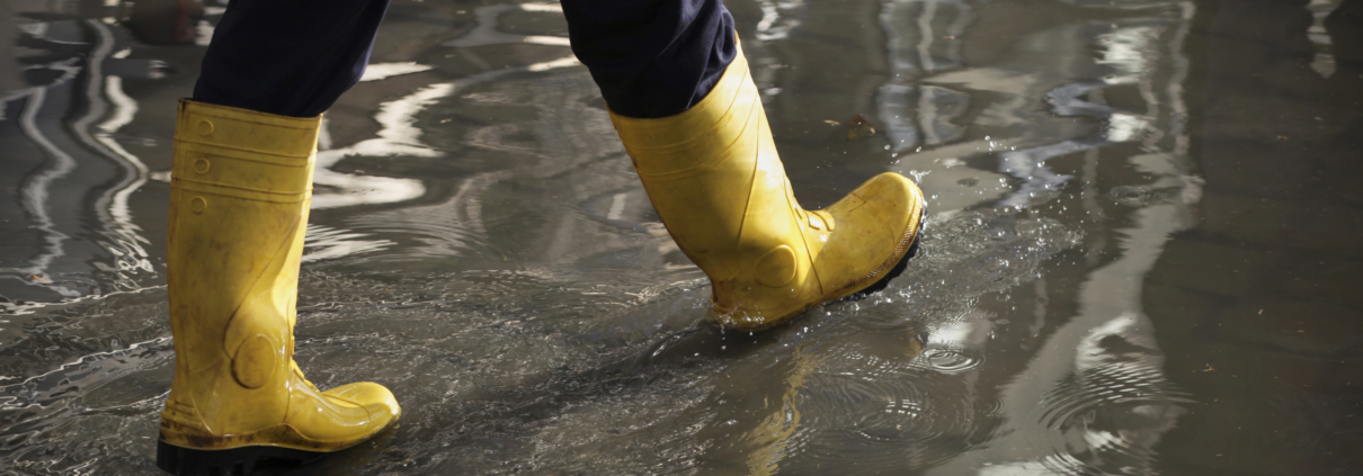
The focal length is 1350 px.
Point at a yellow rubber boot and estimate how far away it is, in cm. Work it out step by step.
Pixel: (760, 209)
Opposite edges: (611, 115), (878, 280)
Size in pixels = sqrt((878 - 611)**2 + (280 - 115)**2) = 314 px
Physical size ~ 34.6 cm
Depth = focal length * physical size / size in pixels = 1350 * 34.6 / 314 = 148.8 cm
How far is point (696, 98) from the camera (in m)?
1.38
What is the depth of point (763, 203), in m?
1.48
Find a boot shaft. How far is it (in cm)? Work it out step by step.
Pixel: (234, 261)
Opposite edges: (226, 430), (242, 111)
Size in pixels = sqrt((242 - 226)**2 + (430 - 111)**2) = 319 px
Physical size ~ 29.6 cm
Depth = focal length * physical size / size in pixels = 1350 * 29.6 / 319 = 125.3 cm
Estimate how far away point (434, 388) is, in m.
1.44
